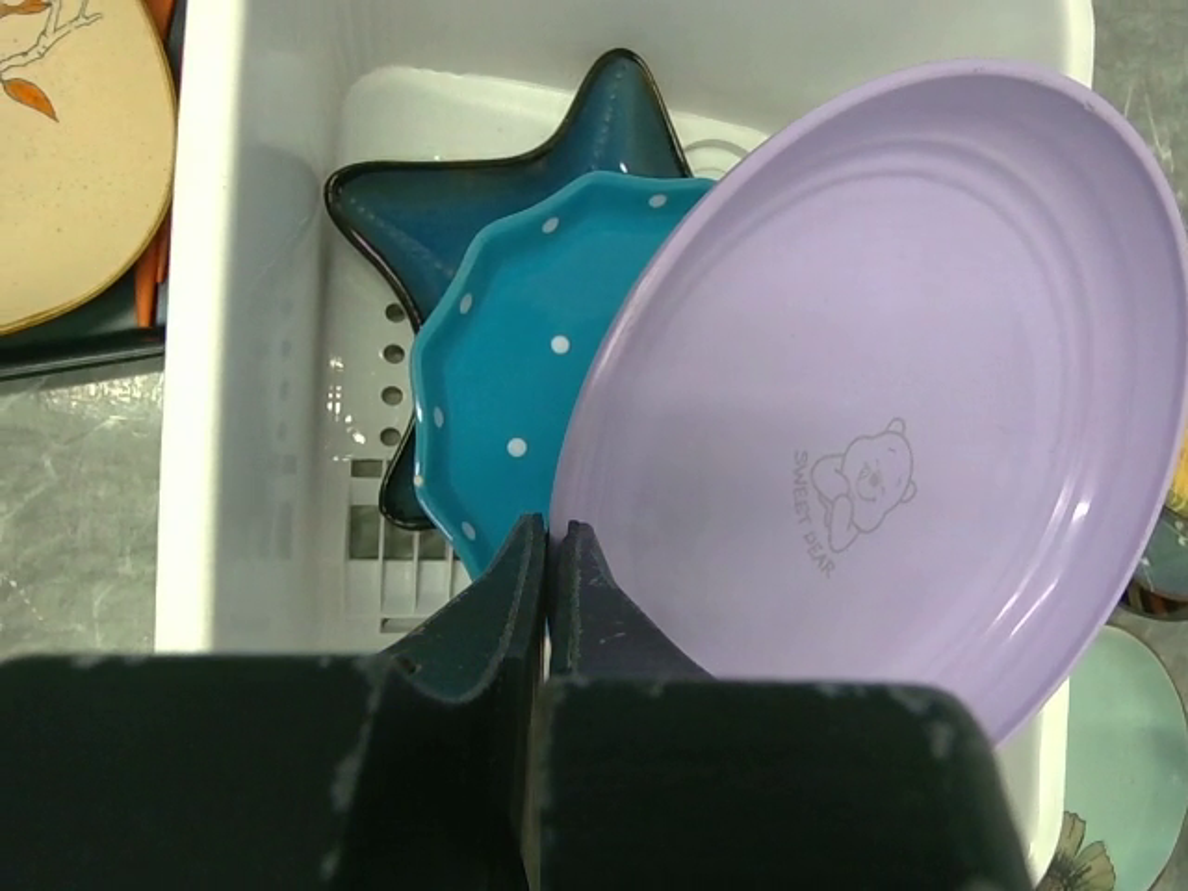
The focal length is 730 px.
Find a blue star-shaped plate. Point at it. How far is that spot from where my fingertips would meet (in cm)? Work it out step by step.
Where the fingertips would meet: at (562, 536), depth ≈ 14.9 cm
Blue star-shaped plate: at (411, 214), depth ≈ 28.6 cm
Ahead = object depth − fingertip depth = 28.6 − 14.9 = 13.7 cm
Right of the fingertips ≈ -6.5 cm
Down from the fingertips ≈ -11.1 cm
Distance = √(ahead² + right² + down²) = √(13.7² + (-6.5)² + (-11.1)²) = 18.8 cm
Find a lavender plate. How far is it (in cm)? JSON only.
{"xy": [873, 440], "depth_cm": 19.3}
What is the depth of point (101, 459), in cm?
30.9
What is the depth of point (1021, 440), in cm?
21.4
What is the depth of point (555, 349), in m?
0.293
